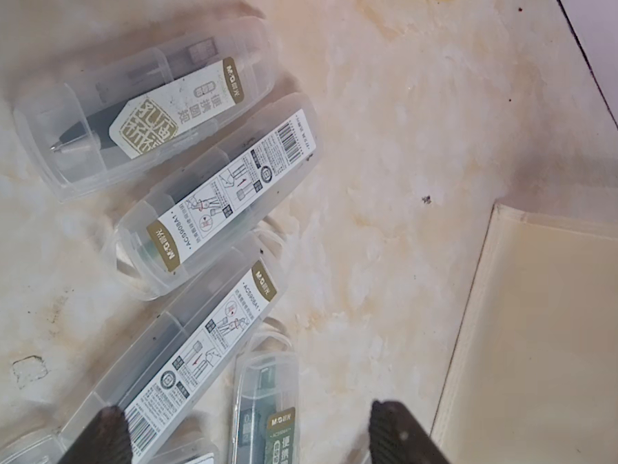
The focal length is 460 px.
Given 30 centimetres, is point (16, 269) nearer the camera than that?

Yep.

What's the depth to point (288, 320)? Tell me briefly.

Roughly 29.6 centimetres from the viewpoint.

How far back from the lens is point (497, 210)? Tell me briefly.

Roughly 47.6 centimetres.

How long would a straight line from point (16, 269) to point (135, 78) be? Tell me briefly.

roughly 9.0 centimetres

Quick one: depth of point (342, 358)? Tell me briefly.

Somewhere near 33.9 centimetres.

